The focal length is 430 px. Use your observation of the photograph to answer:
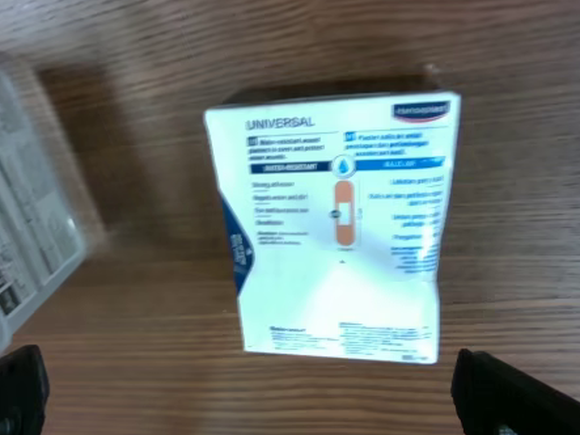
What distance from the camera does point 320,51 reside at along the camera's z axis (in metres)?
0.16

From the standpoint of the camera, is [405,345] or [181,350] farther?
[181,350]

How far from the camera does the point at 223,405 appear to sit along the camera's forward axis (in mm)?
260

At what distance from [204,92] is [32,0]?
3.28 inches

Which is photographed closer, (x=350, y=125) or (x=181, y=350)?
(x=350, y=125)

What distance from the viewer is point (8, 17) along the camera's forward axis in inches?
6.87

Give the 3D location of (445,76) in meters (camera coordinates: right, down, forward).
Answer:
(0.058, -0.053, 0.162)

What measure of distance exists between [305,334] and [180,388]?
127 millimetres

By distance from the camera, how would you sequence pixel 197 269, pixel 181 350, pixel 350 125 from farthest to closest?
pixel 181 350 > pixel 197 269 > pixel 350 125

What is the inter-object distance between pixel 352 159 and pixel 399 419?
0.565ft

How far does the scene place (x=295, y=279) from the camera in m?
0.16

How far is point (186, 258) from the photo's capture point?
0.709 ft

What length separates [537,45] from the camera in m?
0.15

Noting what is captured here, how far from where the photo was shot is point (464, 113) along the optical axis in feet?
0.55

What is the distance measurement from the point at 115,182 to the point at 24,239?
0.157 ft

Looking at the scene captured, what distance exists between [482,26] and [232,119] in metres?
0.10

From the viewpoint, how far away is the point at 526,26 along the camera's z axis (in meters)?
0.15

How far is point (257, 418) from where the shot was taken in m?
0.26

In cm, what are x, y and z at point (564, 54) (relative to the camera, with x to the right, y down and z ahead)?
(9.6, -5.7, 15.4)

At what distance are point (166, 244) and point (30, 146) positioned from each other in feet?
0.26

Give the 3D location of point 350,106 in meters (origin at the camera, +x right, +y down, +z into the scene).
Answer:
(0.019, -0.035, 0.134)

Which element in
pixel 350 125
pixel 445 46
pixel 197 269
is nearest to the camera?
pixel 350 125

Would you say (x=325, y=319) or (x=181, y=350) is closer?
(x=325, y=319)
